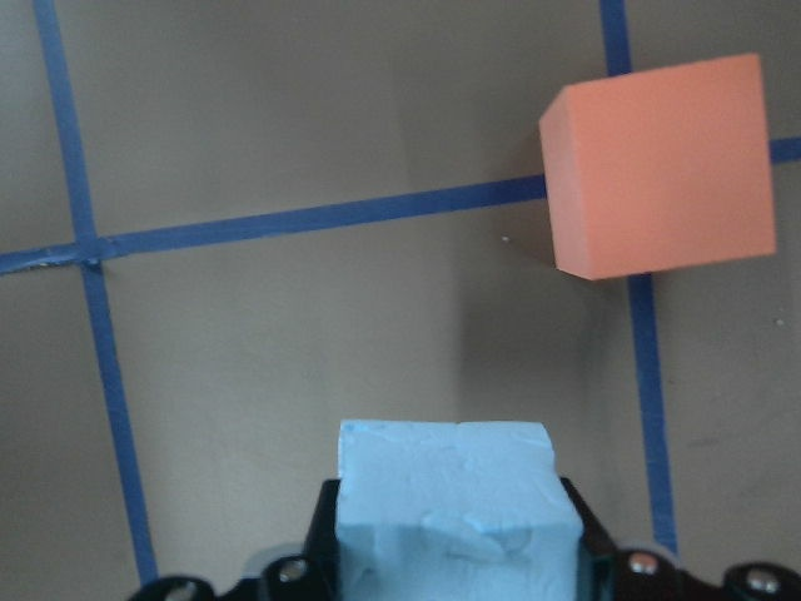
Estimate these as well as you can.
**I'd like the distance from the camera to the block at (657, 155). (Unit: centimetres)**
about 18.2 centimetres

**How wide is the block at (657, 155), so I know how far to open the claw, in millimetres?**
about 76 millimetres

